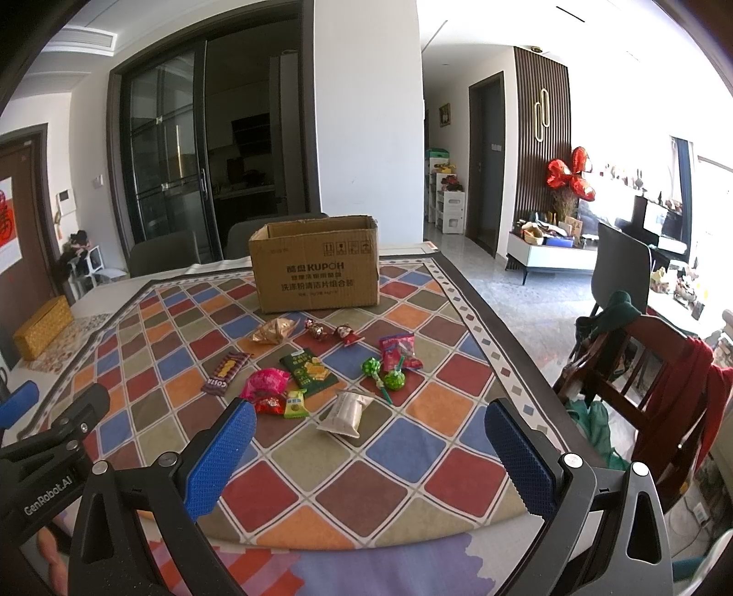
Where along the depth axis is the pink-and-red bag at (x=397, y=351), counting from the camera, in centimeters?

39.9 centimeters

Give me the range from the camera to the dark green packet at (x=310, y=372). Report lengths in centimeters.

37.7 centimeters

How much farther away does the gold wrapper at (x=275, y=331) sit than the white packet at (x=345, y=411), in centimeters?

13.4 centimeters

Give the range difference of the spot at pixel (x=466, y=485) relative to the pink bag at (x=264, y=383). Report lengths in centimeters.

-10.2 centimeters

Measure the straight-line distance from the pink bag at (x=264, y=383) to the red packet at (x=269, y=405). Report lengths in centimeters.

3.0 centimeters

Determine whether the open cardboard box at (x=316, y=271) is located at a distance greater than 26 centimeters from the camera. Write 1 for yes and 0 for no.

1

